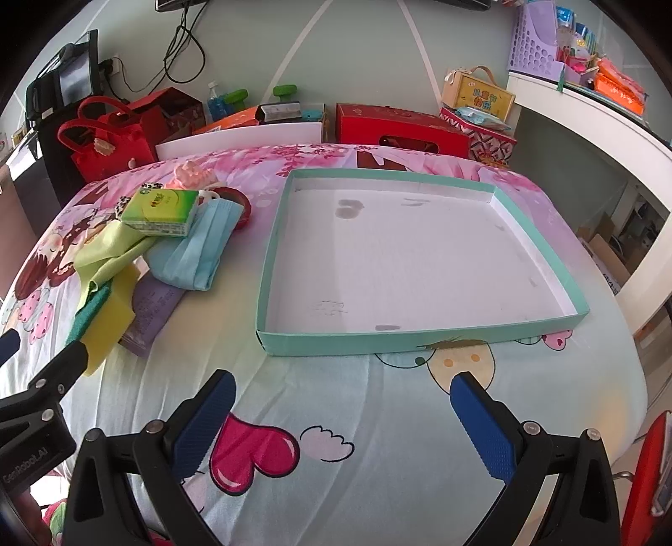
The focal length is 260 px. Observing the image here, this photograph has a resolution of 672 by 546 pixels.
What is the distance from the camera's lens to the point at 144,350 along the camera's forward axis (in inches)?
6.04

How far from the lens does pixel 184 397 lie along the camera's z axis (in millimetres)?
140

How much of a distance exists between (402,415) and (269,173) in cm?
35.8

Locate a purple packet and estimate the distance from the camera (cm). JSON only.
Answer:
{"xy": [151, 311], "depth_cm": 16.0}

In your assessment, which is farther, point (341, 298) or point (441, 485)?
point (341, 298)

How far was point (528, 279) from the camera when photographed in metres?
0.22

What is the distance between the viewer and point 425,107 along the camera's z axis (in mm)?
650

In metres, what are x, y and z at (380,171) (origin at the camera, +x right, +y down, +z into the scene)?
(0.051, -0.158, 0.297)

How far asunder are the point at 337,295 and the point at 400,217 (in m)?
0.13

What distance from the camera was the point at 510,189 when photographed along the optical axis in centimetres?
37.4

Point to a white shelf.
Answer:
(588,109)

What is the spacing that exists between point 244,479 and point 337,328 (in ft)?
0.39

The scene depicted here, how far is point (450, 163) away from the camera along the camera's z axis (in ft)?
1.37

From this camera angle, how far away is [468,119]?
0.53 m

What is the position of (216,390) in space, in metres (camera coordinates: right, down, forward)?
(-0.048, 0.037, 0.088)

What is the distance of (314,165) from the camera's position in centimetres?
37.1

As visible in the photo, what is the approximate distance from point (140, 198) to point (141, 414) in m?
0.17

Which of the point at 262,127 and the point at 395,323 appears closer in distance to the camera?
the point at 395,323

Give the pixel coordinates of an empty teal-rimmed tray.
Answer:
[269,269]

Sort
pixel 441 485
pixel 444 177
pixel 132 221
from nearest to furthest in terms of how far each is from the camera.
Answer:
pixel 441 485 → pixel 132 221 → pixel 444 177
